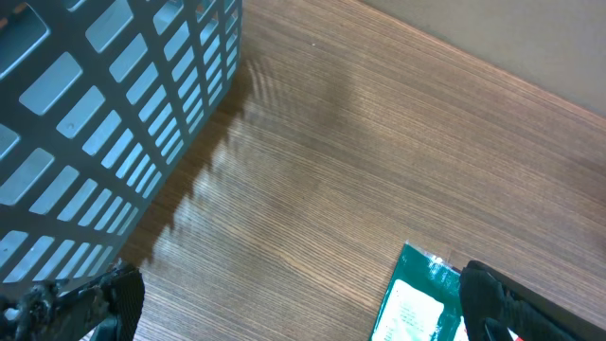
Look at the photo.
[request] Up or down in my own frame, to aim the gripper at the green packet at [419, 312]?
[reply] down
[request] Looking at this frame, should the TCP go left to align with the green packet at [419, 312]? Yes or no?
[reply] No.
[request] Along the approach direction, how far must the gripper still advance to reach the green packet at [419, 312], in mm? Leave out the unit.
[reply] 139
